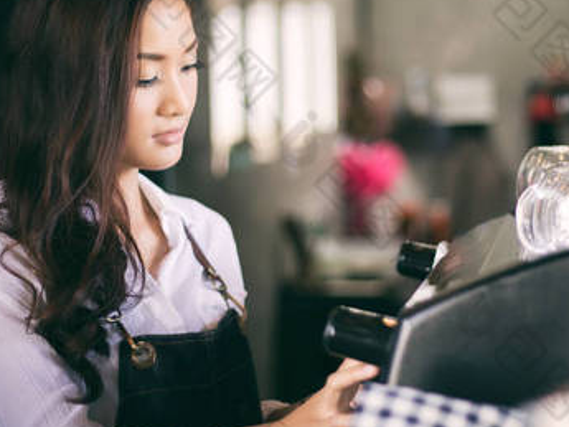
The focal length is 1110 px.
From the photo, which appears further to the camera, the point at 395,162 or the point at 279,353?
the point at 395,162

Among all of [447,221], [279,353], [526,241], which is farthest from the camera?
[447,221]

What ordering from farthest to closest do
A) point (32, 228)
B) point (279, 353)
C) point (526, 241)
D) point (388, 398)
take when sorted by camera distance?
point (279, 353), point (32, 228), point (526, 241), point (388, 398)

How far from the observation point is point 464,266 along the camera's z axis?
1.22m

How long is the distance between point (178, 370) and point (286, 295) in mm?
2972

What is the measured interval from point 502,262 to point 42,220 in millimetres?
621

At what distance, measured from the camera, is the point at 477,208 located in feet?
19.7

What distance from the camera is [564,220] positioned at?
46.4 inches

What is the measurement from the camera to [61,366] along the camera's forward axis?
54.9 inches

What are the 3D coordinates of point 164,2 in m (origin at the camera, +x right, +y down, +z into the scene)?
(-0.16, -0.29, 1.52)

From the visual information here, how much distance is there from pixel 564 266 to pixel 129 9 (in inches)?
30.4

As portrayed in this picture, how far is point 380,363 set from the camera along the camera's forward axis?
1.03 meters

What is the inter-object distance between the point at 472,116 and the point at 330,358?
9.09 feet

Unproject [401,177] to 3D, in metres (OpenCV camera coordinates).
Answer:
(0.71, -0.22, 6.72)

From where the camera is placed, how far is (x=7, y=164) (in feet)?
5.08

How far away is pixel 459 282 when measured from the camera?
1.07 metres

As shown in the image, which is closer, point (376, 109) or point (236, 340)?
point (236, 340)

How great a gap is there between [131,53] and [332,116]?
4.49 meters

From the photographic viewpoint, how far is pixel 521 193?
1.37 meters

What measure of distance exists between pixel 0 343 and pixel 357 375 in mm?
460

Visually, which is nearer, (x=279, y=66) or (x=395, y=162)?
(x=279, y=66)

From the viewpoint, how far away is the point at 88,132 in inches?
58.7

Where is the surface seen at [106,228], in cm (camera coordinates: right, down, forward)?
(-24, 2, 152)
